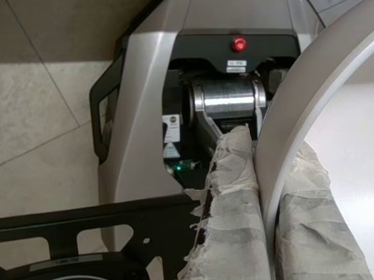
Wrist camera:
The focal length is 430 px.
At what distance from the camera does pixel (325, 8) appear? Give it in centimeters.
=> Around 114.2 centimeters.
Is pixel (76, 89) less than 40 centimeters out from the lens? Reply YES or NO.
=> NO
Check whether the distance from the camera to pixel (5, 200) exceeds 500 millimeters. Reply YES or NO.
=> YES
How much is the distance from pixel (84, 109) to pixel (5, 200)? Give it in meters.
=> approx 0.301 meters
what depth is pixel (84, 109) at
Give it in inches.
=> Somewhere near 42.2 inches.
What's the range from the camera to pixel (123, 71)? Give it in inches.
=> I'd estimate 33.2 inches.
